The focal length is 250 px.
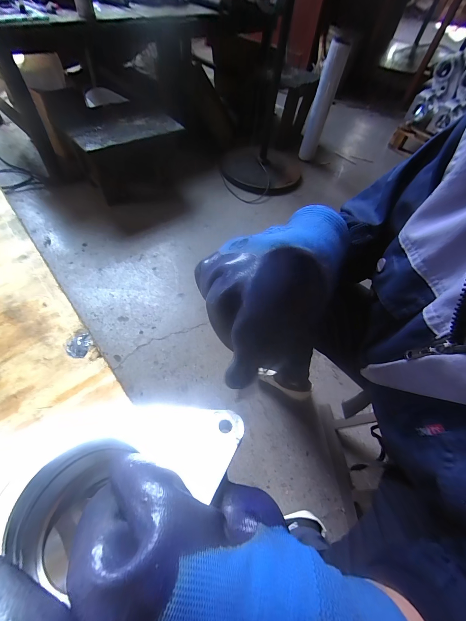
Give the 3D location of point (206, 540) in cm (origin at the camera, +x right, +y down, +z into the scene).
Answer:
(-1.1, 9.1, 10.1)

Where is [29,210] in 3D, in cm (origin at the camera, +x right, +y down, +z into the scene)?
(-84.2, -41.4, 105.0)

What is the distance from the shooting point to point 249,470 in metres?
0.642

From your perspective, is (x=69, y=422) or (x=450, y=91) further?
(x=450, y=91)

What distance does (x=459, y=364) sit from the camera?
0.580ft

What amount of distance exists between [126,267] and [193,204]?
0.464m

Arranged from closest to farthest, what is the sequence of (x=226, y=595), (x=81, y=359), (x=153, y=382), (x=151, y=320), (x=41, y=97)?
(x=226, y=595) < (x=81, y=359) < (x=153, y=382) < (x=151, y=320) < (x=41, y=97)

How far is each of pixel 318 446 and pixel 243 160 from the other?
1.293 meters

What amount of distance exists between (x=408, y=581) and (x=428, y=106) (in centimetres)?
215.8

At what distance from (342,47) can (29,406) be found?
1.612 m

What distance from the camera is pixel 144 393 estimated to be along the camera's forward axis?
2.265 feet

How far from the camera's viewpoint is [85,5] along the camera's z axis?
941 mm

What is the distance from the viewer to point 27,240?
1.046 feet

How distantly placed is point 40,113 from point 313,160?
1.355 metres

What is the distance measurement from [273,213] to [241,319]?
1160 mm

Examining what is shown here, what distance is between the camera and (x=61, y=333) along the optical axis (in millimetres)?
260

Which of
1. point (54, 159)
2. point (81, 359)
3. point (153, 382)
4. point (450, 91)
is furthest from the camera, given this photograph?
point (450, 91)

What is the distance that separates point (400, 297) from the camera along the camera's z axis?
0.249m

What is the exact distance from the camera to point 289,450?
676 millimetres

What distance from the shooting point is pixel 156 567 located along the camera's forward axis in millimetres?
89

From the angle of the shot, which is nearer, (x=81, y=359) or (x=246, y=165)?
(x=81, y=359)

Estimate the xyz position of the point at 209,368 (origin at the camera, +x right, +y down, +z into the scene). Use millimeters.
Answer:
(-69, 171, 752)

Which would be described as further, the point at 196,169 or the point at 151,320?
the point at 196,169
